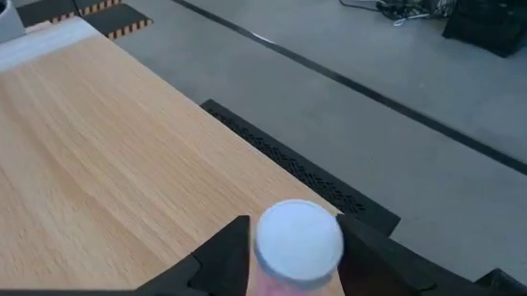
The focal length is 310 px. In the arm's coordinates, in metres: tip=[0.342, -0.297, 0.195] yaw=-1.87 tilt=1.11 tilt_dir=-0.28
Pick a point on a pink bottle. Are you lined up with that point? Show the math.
Pink bottle: pixel (300, 239)
Going straight down, the gripper lands at: (294, 228)
Error right in the picture ≈ 0.001 m
Error up in the picture ≈ -0.012 m
Picture right, in the arm's axes = (cos(yaw), sin(yaw)) = (cos(-1.87), sin(-1.87)) = (-0.295, -0.956)
Picture up, in the arm's axes = (-sin(yaw), cos(yaw)) = (0.956, -0.295)
Move = error right · picture right + error up · picture up = 0.001 · (-0.295, -0.956) + (-0.012) · (0.956, -0.295) = (-0.012, 0.003) m
Goal = tip + move = (0.342, -0.297) + (-0.012, 0.003) = (0.330, -0.294) m
Distance to move = √((-0.012)² + 0.003²) = 0.012 m
Lined up (within 0.02 m)? 0.012 < 0.02, so yes
